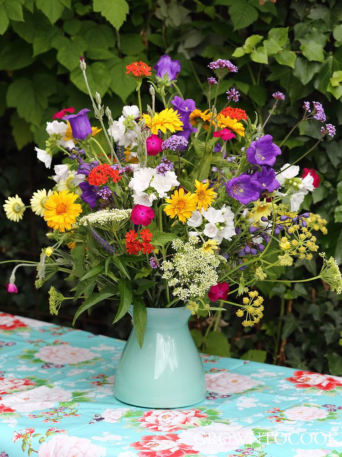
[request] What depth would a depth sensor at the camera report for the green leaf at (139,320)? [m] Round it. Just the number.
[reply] 1.4
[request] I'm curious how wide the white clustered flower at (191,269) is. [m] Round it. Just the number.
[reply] 0.1
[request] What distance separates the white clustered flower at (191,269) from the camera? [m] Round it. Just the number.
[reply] 1.4
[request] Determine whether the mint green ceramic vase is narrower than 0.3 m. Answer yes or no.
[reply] Yes
